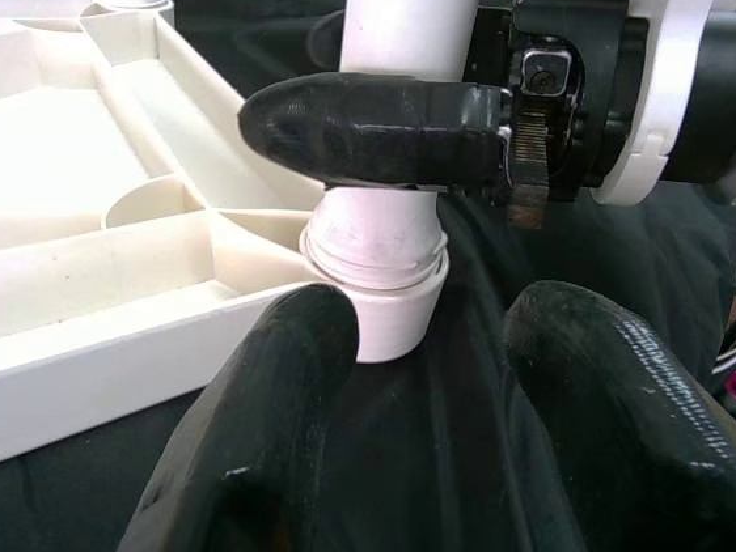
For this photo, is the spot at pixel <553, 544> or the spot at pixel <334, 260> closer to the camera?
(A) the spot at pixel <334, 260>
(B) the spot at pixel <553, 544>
B

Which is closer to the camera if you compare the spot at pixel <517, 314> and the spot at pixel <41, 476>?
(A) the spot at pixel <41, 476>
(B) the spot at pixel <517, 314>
B

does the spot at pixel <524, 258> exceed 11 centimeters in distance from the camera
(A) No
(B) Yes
B

